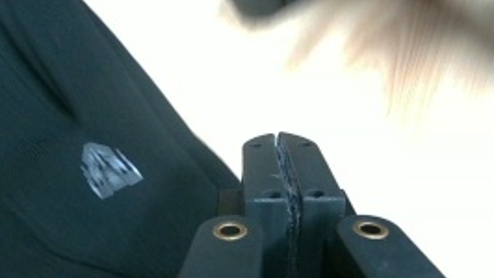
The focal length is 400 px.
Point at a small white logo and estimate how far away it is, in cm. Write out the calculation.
Pixel: (110, 173)
Edges: (96, 143), (119, 187)
Span in the image = √((119 − 96)² + (187 − 143)²) = 50 px
Actual span ≈ 1.8 cm
Depth = focal length × actual span / span in the image = 400 × 1.8 / 50 = 14.4 cm
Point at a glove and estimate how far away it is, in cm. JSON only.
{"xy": [39, 178], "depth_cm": 12.9}
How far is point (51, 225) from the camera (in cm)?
12.0
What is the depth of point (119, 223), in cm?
12.6
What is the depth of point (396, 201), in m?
0.175
